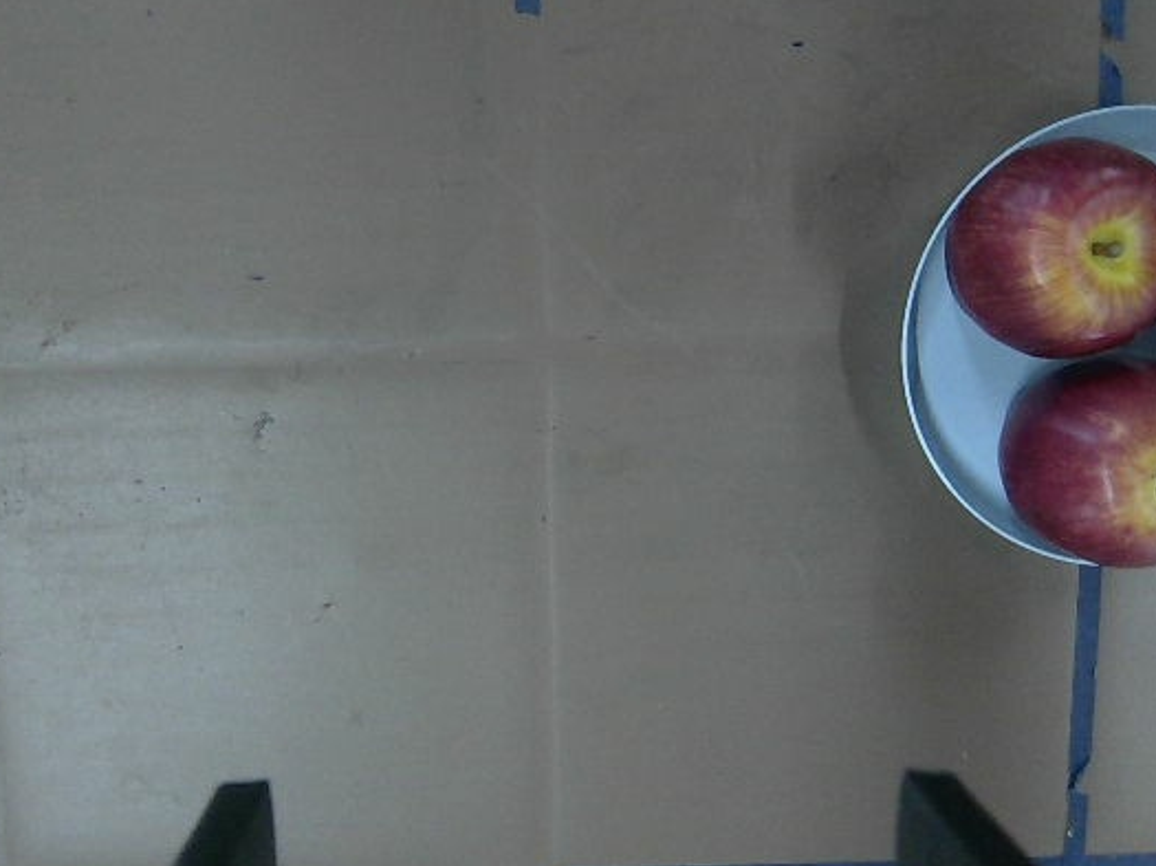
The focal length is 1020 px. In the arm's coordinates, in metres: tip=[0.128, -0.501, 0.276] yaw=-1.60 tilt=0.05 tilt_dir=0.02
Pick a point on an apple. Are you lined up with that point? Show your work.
Apple: at (1069, 243)
Spot straight below the gripper: (536, 531)
Error right in the picture ≈ 0.182 m
Error up in the picture ≈ 0.107 m
Picture right, in the arm's axes = (cos(yaw), sin(yaw)) = (cos(-1.60), sin(-1.60)) = (-0.029, -1.000)
Picture up, in the arm's axes = (-sin(yaw), cos(yaw)) = (1.000, -0.029)
Move = error right × picture right + error up × picture up = 0.182 × (-0.029, -1.000) + 0.107 × (1.000, -0.029) = (0.102, -0.185) m
New position = tip + move = (0.128, -0.501) + (0.102, -0.185) = (0.230, -0.686) m
Length of the move = √(0.102² + (-0.185)²) = 0.211 m
Lined up (within 0.02 m)? 0.211 ≥ 0.02, so no
